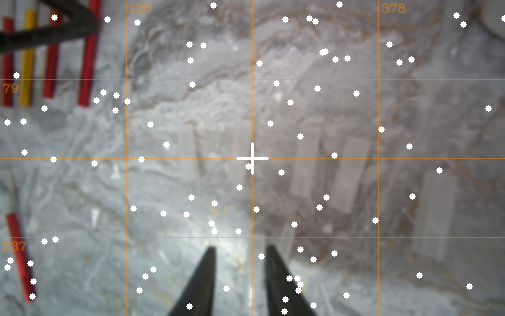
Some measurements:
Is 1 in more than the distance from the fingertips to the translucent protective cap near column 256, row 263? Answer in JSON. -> {"answer": false}
